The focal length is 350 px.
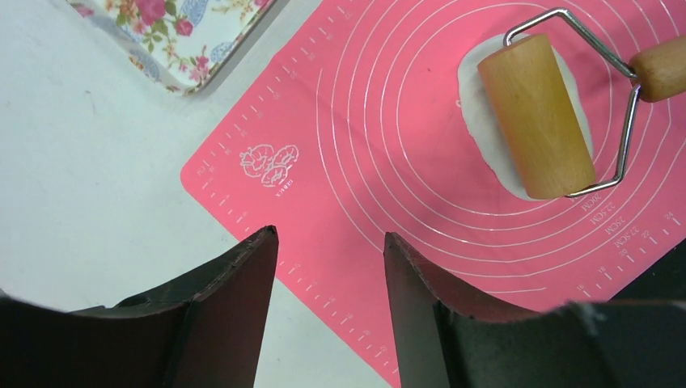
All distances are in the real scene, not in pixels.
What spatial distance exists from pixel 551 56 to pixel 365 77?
0.385ft

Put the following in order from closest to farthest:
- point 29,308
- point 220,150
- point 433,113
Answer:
1. point 29,308
2. point 433,113
3. point 220,150

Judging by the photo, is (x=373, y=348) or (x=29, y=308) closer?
(x=29, y=308)

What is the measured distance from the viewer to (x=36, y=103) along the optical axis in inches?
11.28

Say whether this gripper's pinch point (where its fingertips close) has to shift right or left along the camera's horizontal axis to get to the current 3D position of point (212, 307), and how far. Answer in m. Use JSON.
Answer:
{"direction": "left", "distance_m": 0.024}

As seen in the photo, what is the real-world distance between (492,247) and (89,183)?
32.9 cm

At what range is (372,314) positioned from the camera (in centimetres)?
27.8

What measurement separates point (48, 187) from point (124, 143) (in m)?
0.083

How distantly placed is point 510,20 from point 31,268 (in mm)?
439

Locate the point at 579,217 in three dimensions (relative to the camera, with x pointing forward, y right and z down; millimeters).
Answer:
(250, 172, 14)

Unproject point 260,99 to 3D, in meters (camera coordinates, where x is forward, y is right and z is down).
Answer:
(0.265, -0.061, -0.075)

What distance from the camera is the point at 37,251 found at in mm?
305

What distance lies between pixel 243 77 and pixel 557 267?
10.79 inches

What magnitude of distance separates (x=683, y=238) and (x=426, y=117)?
0.655 feet

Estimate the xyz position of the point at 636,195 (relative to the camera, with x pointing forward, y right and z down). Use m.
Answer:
(0.244, 0.208, -0.002)

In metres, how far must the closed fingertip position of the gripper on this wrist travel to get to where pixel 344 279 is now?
0.136

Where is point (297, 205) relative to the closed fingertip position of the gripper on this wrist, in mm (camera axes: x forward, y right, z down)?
(124, -29, -11)

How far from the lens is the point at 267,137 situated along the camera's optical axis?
269mm

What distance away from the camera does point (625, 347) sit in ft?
0.100

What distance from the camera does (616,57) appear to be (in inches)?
7.82

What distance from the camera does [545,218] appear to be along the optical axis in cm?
25.3

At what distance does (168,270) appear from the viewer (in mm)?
293

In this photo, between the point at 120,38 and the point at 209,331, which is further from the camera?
the point at 120,38

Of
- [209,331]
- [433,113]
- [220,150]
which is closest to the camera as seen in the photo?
[209,331]

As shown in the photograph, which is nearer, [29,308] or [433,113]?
[29,308]

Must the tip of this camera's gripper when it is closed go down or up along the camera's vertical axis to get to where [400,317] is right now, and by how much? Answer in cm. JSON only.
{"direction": "down", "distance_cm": 2.0}

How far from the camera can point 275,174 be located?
10.69 inches
